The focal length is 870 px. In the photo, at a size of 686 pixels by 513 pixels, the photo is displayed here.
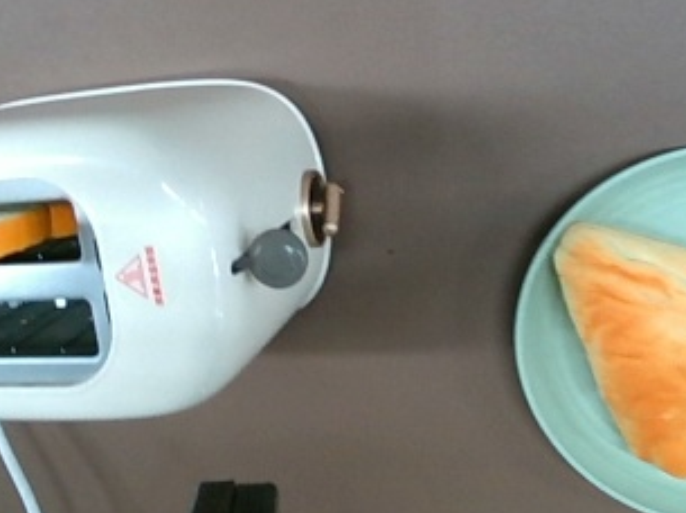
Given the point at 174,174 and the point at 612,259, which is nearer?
the point at 174,174

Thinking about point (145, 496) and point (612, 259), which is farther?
point (145, 496)

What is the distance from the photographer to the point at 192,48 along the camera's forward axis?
0.472 metres

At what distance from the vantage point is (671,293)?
40.7cm

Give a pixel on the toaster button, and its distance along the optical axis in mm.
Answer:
(277, 257), 342 mm

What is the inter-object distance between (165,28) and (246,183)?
15.8 centimetres

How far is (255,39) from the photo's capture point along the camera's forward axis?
46.3cm

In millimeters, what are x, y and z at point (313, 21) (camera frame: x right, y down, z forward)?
(-16, -124, 452)

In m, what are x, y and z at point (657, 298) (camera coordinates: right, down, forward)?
(0.144, 0.019, 0.407)

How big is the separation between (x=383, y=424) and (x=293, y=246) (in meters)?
0.198

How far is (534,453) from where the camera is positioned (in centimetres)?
48.9

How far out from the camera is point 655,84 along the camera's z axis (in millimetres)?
421

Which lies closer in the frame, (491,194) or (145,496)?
(491,194)

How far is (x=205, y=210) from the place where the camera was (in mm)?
333

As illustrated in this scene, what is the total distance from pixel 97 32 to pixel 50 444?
27.3cm

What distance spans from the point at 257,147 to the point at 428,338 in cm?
16.1

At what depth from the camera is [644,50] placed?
0.418 m

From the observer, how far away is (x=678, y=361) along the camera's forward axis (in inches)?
16.04
